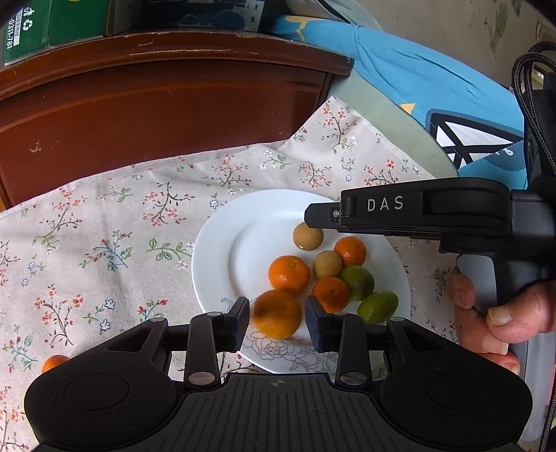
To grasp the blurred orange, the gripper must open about 0.04 metres.
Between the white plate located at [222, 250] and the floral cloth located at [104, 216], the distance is 0.13 metres.
